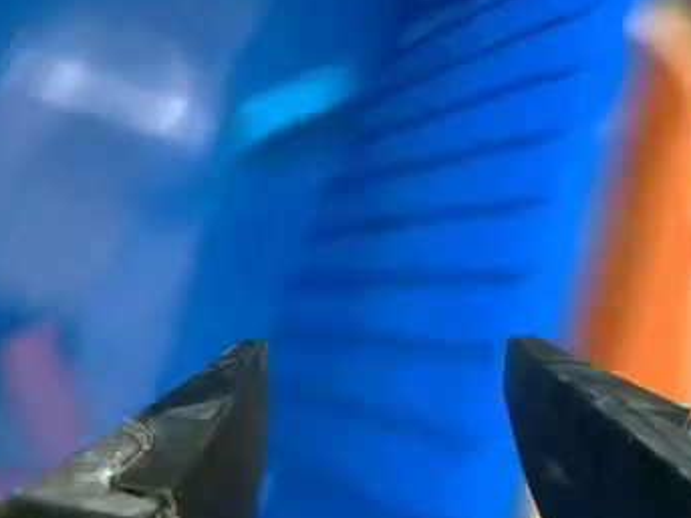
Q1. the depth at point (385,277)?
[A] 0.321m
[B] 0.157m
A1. [A]

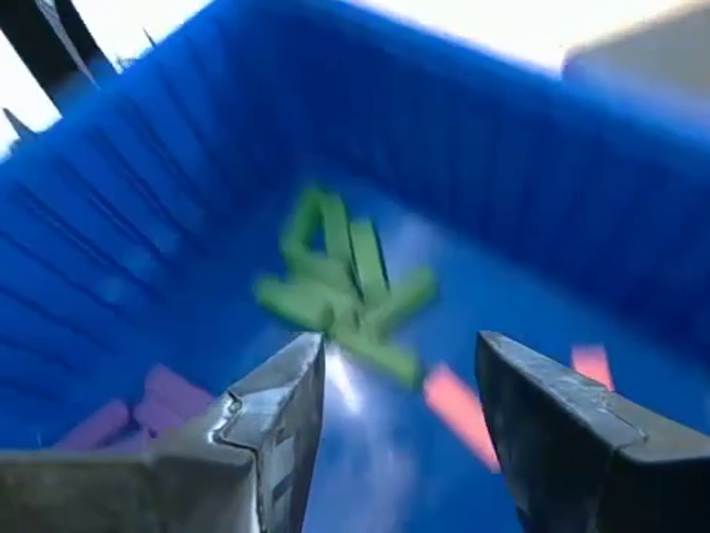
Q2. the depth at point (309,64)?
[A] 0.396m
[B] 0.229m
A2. [A]

